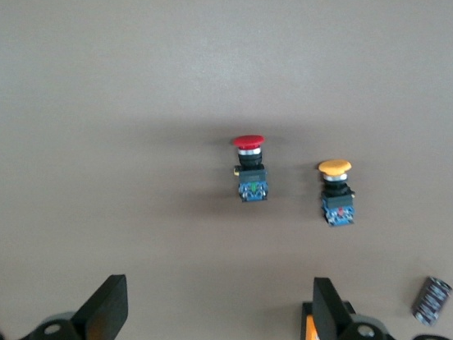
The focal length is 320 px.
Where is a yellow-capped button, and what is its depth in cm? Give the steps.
Position in the image: (336, 167)
Edge pixels: (318, 167), (350, 167)
Size in the image = 350 - 318 = 32 px
Real size ~ 3.8 cm
Distance from the camera = focal length * real size / size in the image = 320 * 3.8 / 32 = 38.0 cm
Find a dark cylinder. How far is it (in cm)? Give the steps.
Position in the image: (434, 293)
Edge pixels: (420, 320), (441, 280)
Size in the image = sqrt((441 - 420)**2 + (320 - 280)**2) = 45 px
Real size ~ 6.5 cm
Distance from the camera = focal length * real size / size in the image = 320 * 6.5 / 45 = 46.2 cm
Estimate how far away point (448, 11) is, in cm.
36.9
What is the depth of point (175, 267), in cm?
43.8
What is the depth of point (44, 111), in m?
0.384
